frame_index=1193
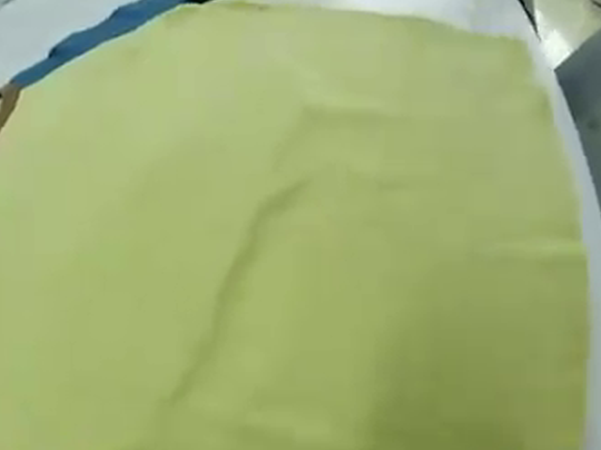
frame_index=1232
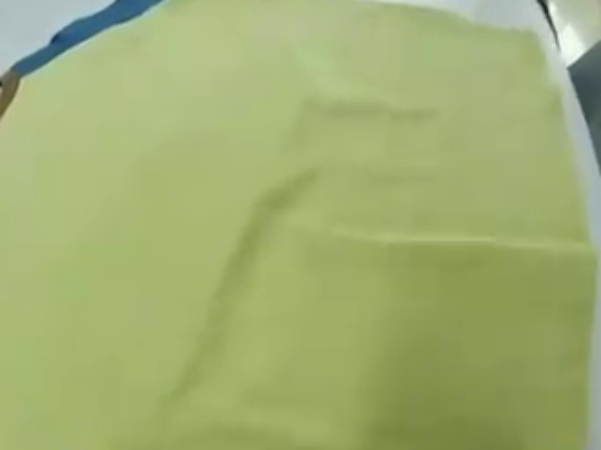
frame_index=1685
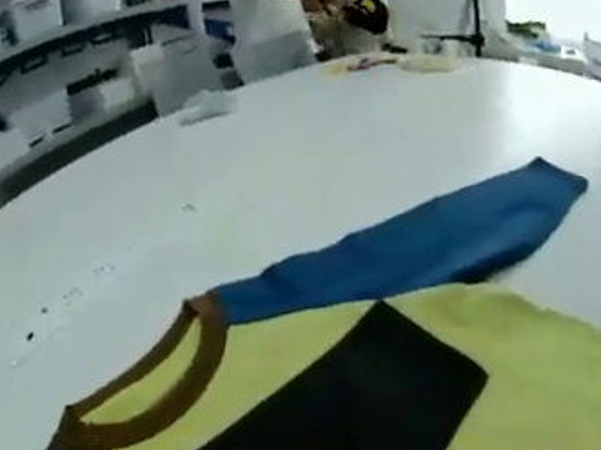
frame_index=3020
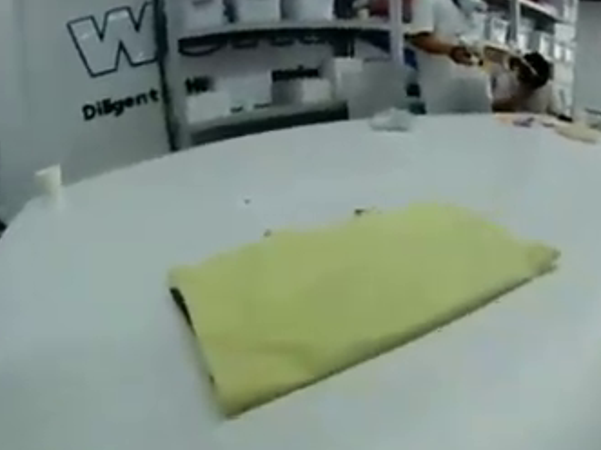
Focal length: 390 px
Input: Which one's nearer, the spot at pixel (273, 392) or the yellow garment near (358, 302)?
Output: The spot at pixel (273, 392).
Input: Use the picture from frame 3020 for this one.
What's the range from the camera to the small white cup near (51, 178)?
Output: Roughly 792 mm.
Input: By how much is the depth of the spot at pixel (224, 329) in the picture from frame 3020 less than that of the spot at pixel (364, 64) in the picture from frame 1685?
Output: 1027 mm.
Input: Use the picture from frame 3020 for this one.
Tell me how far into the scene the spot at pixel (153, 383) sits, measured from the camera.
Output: Roughly 246 mm.
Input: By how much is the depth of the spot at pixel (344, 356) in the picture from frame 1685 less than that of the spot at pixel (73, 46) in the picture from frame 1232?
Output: 46 mm.
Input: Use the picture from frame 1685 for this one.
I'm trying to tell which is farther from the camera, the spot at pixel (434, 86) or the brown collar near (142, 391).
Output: The spot at pixel (434, 86).
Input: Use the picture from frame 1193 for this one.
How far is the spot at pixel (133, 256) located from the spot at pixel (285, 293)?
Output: Roughly 67 mm.
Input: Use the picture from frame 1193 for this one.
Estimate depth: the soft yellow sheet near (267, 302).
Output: Roughly 136 mm.
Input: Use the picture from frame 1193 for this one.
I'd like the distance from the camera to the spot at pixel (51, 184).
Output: Roughly 181 mm.
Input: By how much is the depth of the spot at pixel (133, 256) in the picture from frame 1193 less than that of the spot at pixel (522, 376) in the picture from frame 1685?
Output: 31 mm.
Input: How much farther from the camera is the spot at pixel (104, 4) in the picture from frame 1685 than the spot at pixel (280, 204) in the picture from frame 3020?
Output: 1122 mm.
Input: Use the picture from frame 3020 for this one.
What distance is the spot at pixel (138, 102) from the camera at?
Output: Roughly 2439 mm.
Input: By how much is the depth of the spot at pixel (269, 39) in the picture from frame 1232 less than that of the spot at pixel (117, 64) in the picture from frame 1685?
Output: 2190 mm.
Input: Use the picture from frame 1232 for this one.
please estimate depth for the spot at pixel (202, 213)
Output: Roughly 155 mm.
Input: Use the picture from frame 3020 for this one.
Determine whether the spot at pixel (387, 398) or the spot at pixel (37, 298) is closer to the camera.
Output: The spot at pixel (387, 398).
